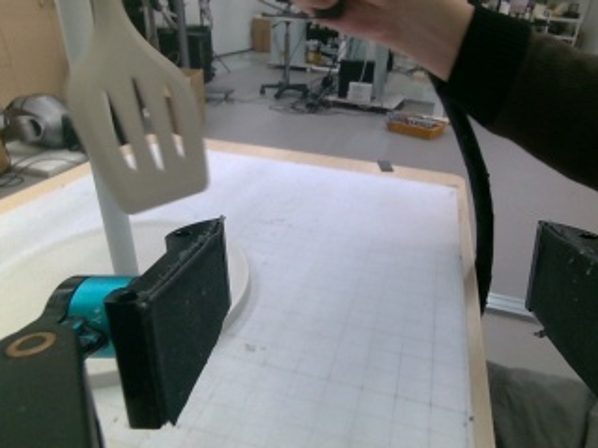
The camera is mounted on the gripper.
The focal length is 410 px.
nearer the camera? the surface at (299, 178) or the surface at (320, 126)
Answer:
The surface at (299, 178).
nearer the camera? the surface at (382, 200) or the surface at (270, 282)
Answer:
The surface at (270, 282).
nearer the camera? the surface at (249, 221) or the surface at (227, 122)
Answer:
The surface at (249, 221).
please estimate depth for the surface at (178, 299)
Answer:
Around 76 mm.
